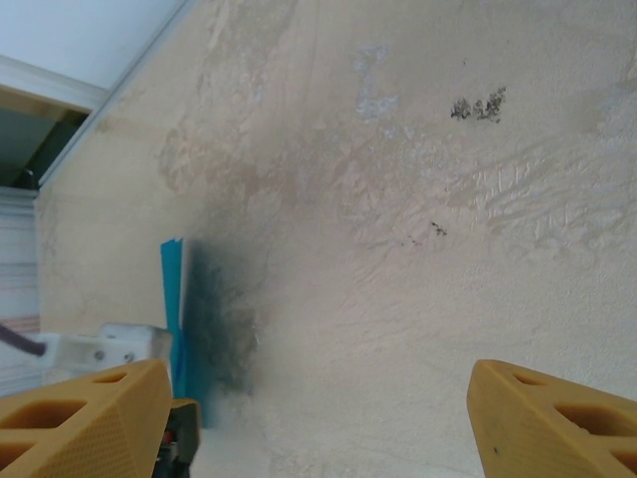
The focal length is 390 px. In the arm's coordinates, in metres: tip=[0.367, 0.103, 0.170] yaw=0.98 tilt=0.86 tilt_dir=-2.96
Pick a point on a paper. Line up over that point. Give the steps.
Paper: at (171, 289)
Where the gripper would land: (500, 322)
Error right in the picture ~ -0.298 m
Error up in the picture ~ 0.013 m
Picture right, in the arm's axes = (cos(yaw), sin(yaw)) = (cos(0.98), sin(0.98)) = (0.557, 0.830)
Picture up, in the arm's axes = (-sin(yaw), cos(yaw)) = (-0.830, 0.557)
Move = error right * picture right + error up * picture up = -0.298 * (0.557, 0.830) + 0.013 * (-0.830, 0.557) = (-0.177, -0.240) m
Target = tip + move = (0.367, 0.103) + (-0.177, -0.240) = (0.190, -0.137) m
Distance to move = sqrt((-0.177)**2 + (-0.240)**2) = 0.298 m
Lined up before the move (within 0.02 m)? 0.298 >= 0.02, so no
